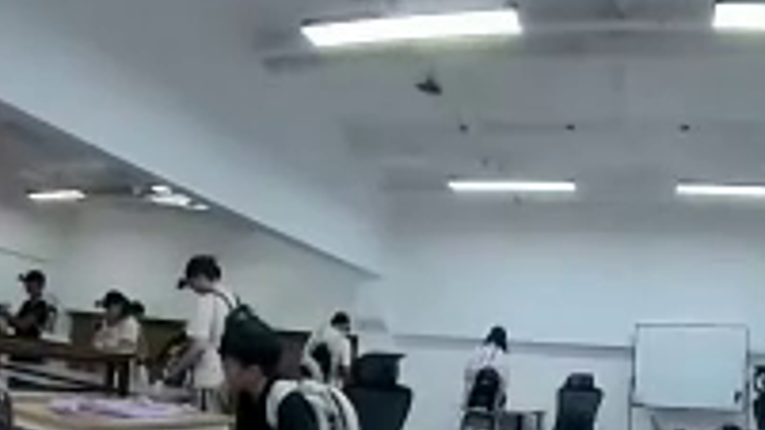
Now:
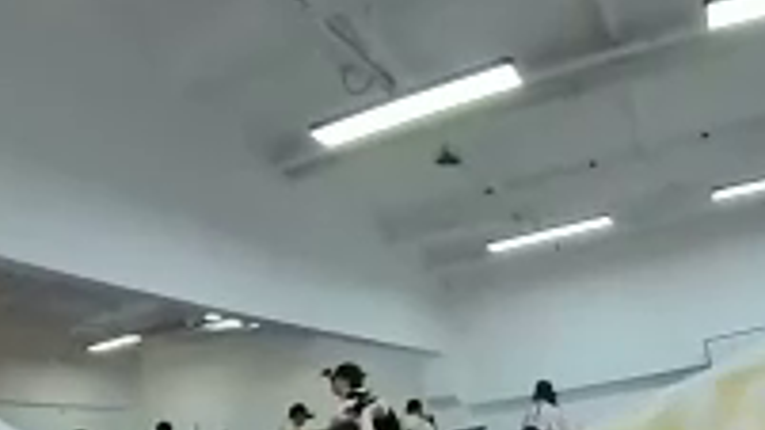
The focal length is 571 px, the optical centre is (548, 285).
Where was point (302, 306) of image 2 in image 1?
[253, 198]
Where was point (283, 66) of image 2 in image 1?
out of view
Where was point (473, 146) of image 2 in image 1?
[458, 80]
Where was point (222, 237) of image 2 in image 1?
[188, 112]
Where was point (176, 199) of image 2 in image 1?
[152, 64]
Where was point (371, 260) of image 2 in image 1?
[330, 168]
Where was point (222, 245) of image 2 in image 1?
[187, 120]
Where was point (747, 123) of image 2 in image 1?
[728, 127]
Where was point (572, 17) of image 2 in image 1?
out of view
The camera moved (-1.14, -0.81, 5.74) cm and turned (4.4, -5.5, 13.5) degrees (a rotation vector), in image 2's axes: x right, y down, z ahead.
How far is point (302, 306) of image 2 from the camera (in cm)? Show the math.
In image 1: (253, 198)
Lens distortion: too large to triangulate
Estimated depth ~ 427.6 cm
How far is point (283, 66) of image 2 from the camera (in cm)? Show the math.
In image 1: out of view, so can't triangulate
Estimated depth ~ 336.6 cm
